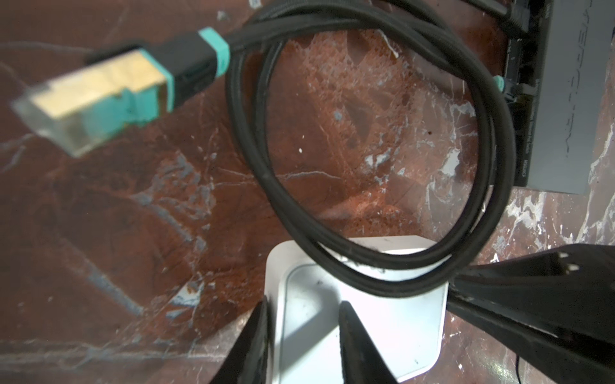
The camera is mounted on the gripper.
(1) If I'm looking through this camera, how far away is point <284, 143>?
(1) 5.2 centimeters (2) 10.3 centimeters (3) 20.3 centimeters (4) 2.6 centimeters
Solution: 2
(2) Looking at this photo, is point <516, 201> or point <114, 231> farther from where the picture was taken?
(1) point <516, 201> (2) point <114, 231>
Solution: 1
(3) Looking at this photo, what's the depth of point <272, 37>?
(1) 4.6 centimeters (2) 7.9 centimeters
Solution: 2
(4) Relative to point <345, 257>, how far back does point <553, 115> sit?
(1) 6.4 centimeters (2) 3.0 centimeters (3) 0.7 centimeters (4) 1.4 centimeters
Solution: 1
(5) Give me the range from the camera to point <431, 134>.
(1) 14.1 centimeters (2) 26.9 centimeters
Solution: 1
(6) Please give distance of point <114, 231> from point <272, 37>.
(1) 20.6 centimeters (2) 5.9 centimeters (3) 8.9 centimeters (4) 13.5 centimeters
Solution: 3
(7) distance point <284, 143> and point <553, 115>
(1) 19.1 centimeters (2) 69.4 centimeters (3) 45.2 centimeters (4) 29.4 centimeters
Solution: 1
